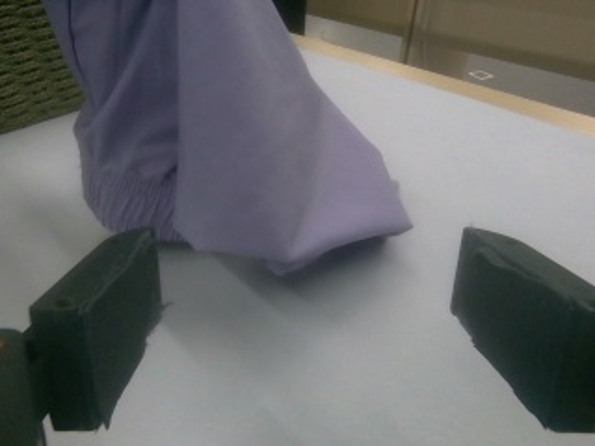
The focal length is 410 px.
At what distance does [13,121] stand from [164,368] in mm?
302

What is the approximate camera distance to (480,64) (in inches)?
87.54

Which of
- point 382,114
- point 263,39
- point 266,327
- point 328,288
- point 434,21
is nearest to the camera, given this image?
point 263,39

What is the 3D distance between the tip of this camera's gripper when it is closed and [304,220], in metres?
0.08

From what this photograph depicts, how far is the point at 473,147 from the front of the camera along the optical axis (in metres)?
0.34

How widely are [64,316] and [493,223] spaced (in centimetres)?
26.4

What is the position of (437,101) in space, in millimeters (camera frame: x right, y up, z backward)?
(140, 122, -415)

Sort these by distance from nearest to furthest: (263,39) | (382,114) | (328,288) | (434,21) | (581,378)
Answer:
(581,378) → (263,39) → (328,288) → (382,114) → (434,21)

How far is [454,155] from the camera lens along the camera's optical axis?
335 mm

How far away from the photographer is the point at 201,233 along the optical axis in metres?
0.18

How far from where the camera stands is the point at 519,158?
1.085ft

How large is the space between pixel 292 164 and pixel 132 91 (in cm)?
8.4

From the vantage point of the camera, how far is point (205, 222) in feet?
0.59

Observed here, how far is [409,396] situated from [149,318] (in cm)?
13.2

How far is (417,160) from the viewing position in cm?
32.7

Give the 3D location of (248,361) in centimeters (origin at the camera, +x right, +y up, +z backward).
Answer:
(-2.3, -6.5, -18.7)

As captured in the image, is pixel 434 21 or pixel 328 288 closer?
pixel 328 288

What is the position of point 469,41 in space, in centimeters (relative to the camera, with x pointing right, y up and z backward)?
(65.3, 69.2, -158.1)

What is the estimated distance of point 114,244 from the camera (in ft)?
0.28

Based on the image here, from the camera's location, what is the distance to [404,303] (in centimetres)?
21.6

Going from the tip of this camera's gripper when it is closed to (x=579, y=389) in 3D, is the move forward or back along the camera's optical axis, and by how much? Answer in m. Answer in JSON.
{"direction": "back", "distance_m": 0.048}

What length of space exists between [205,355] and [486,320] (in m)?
0.14

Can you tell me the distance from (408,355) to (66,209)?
9.31 inches

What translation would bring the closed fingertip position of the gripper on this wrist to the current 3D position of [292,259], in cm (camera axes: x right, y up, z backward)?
(-0.4, -1.0, -7.7)

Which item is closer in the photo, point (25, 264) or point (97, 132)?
point (97, 132)

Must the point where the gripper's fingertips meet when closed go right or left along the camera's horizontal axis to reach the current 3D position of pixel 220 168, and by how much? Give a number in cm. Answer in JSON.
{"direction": "left", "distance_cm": 3.5}

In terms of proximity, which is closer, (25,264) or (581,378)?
(581,378)
